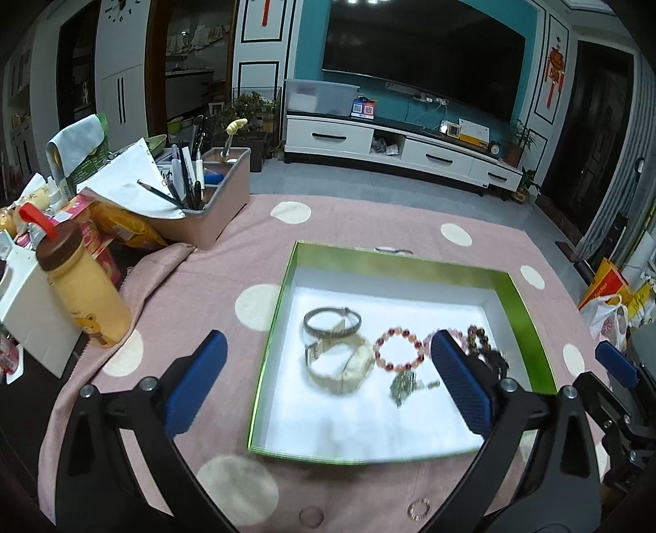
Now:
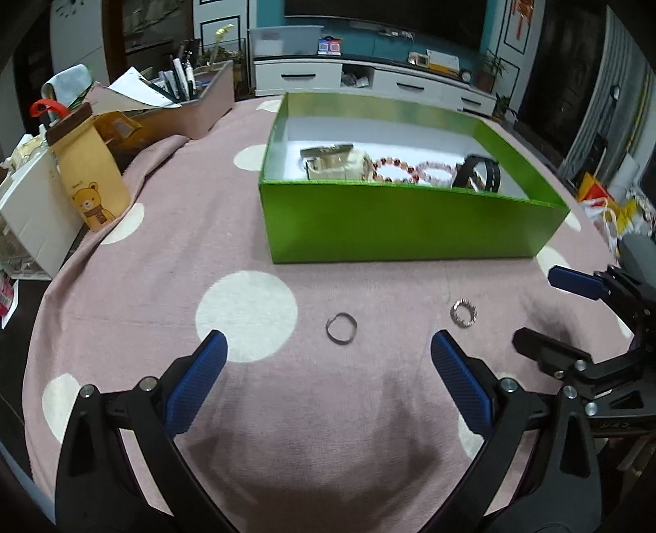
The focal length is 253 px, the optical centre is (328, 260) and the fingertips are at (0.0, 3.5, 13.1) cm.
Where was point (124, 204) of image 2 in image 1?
[123, 328]
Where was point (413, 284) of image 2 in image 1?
[383, 486]
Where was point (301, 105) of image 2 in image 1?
[312, 257]
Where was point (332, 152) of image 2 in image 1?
[336, 336]
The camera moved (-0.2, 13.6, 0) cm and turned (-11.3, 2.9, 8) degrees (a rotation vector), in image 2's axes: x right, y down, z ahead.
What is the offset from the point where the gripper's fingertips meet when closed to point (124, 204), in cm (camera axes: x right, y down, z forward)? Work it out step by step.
Same point in image 1: (123, 328)
Lens distortion: too large to triangulate
Depth ≈ 21.4 cm
Right of the camera ≈ -23.4 cm
Down from the camera ≈ -6.4 cm
From the fingertips = (right, down, depth) - fingertips = (-23.4, -6.4, 21.4) - (0.0, 3.5, 13.1) = (-23.4, -9.9, 8.3) cm
Would closing now pinch that exact spot? no
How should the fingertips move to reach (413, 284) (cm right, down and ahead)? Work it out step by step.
Same point in image 1: (383, 486)
Lens distortion: too large to triangulate
Depth ≈ 18.5 cm
Right of the camera ≈ 6.6 cm
Down from the camera ≈ 1.9 cm
From the fingertips = (right, down, depth) - fingertips = (6.6, 1.9, 18.5) - (0.0, 3.5, 13.1) = (6.6, -1.6, 5.4) cm
Would closing now pinch that exact spot? no
